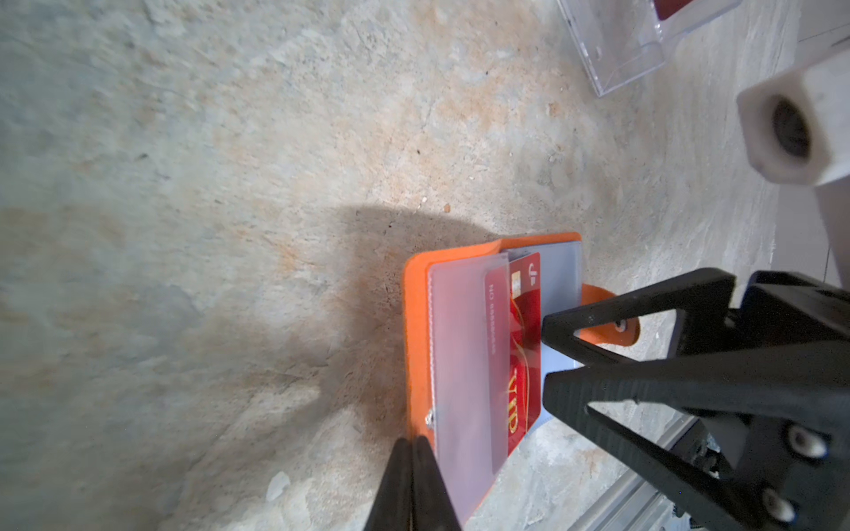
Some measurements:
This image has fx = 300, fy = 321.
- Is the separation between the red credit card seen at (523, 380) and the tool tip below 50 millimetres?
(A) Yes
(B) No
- (B) No
